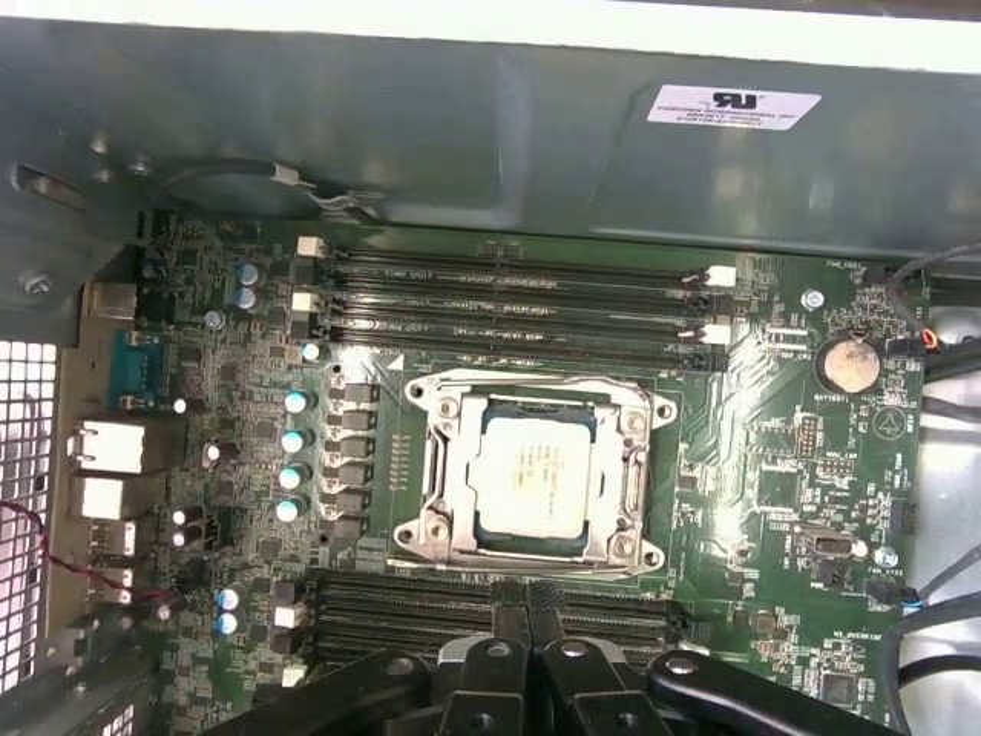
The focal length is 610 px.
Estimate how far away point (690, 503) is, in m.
0.234
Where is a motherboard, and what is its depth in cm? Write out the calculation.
Pixel: (426, 414)
Edge pixels: (167, 473), (914, 511)
Span in pixels = √((914 − 167)² + (511 − 473)²) = 748 px
Actual span ≈ 29.2 cm
Depth = focal length × actual span ÷ span in pixels = 610 × 29.2 ÷ 748 = 23.8 cm
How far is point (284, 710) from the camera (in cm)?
9.4
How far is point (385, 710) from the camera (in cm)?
10.1
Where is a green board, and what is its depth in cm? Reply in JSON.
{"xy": [771, 453], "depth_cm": 23.3}
